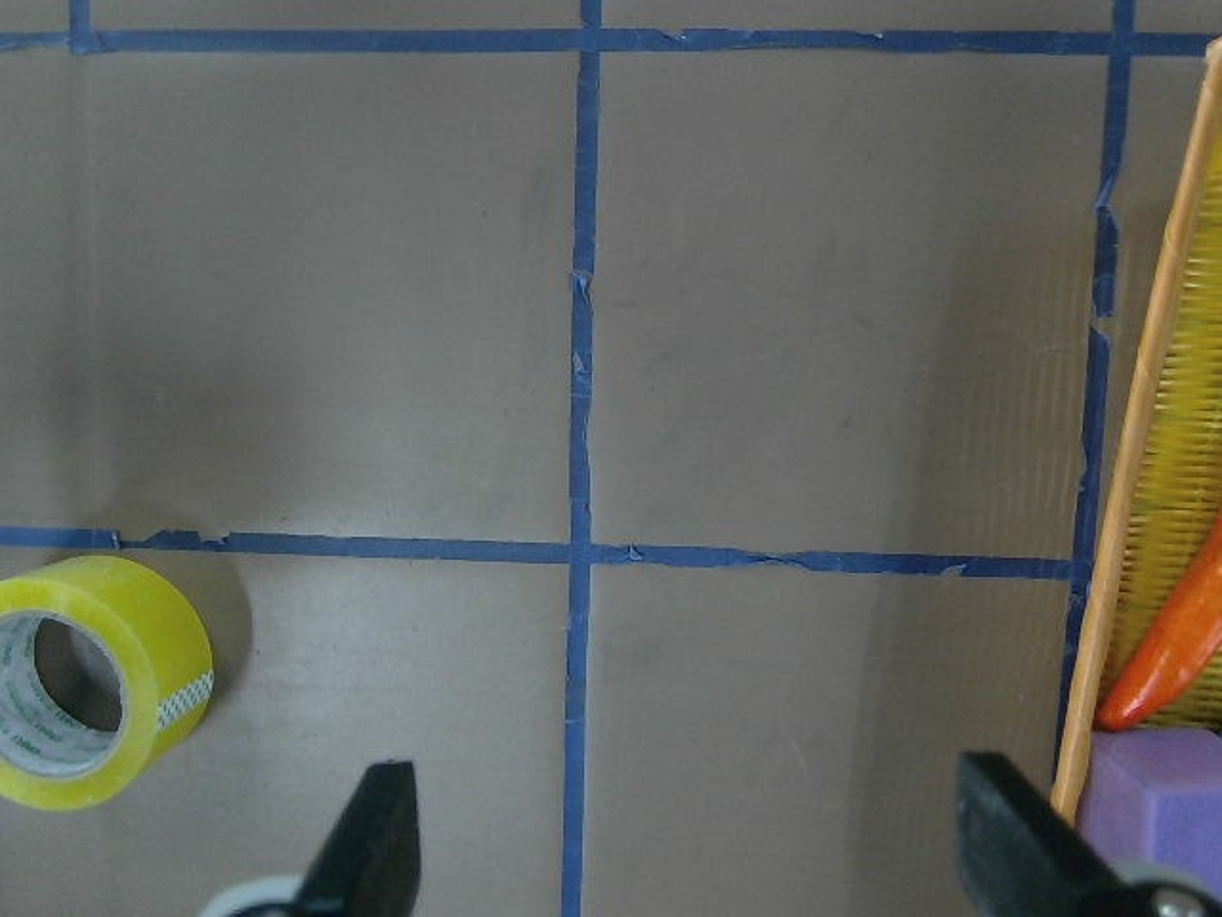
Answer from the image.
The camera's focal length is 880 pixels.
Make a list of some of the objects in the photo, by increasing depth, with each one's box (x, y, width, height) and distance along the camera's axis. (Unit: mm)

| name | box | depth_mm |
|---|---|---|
| purple block | [1077, 728, 145, 168] | 356 |
| red chili pepper | [1096, 514, 126, 216] | 387 |
| yellow woven basket | [1052, 40, 170, 781] | 399 |
| yellow tape roll | [0, 556, 214, 254] | 406 |

